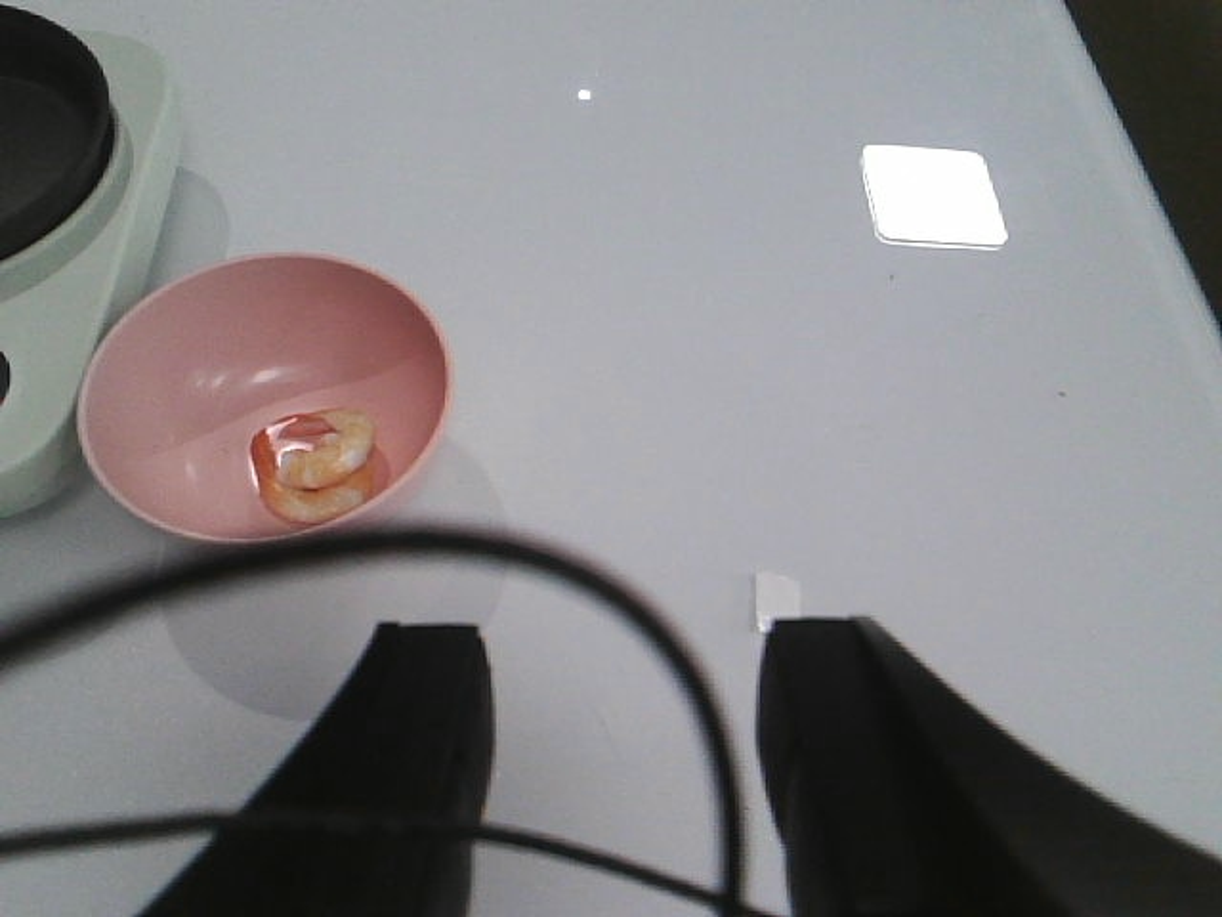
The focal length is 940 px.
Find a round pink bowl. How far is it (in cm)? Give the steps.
Pixel: (260, 339)
Edge pixels: (238, 260), (290, 535)
Span in the image = √((290 − 238)² + (535 − 260)²) = 280 px
Physical span ≈ 11.4 cm
Distance = focal length × physical span ÷ span in the image = 940 × 11.4 ÷ 280 = 38.3 cm
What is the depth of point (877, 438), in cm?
44.1
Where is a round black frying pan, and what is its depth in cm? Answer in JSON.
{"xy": [58, 123], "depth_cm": 42.4}
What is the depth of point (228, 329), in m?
0.396
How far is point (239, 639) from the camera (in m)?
0.364
